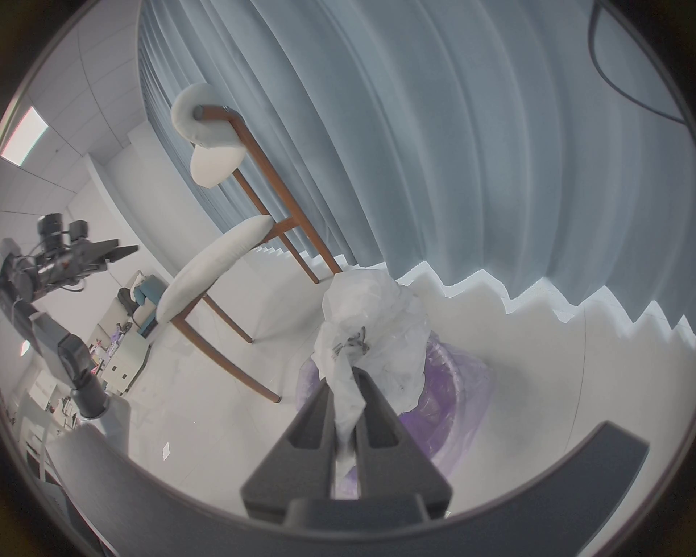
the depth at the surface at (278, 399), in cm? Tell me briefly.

The surface at (278, 399) lies at roughly 51.4cm from the camera.

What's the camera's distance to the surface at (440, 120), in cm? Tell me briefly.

The surface at (440, 120) is at a depth of 27.8cm.

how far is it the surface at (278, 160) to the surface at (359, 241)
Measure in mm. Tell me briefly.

As the crow flies, the surface at (278, 160) to the surface at (359, 241) is 460mm.

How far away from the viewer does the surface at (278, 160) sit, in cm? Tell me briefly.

Seen from the camera, the surface at (278, 160) lies at a depth of 63.9cm.

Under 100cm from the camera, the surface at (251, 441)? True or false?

True

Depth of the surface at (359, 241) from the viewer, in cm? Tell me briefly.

The surface at (359, 241) has a depth from the camera of 71.5cm.

